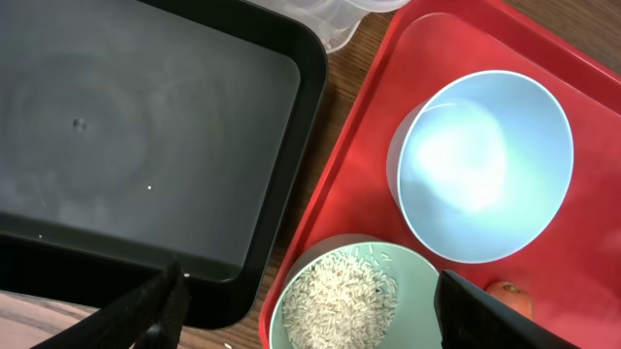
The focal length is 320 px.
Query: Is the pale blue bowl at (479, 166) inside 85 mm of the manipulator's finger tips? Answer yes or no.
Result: No
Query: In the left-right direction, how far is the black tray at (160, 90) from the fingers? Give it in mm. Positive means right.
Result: -96
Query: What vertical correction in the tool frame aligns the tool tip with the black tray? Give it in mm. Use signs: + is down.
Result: -33
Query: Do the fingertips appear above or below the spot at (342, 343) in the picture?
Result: Above
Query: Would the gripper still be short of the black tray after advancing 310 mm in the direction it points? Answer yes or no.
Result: No
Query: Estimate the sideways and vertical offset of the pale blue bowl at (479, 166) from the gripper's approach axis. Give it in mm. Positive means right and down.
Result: (130, 28)
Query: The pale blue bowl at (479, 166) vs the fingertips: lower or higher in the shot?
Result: Higher
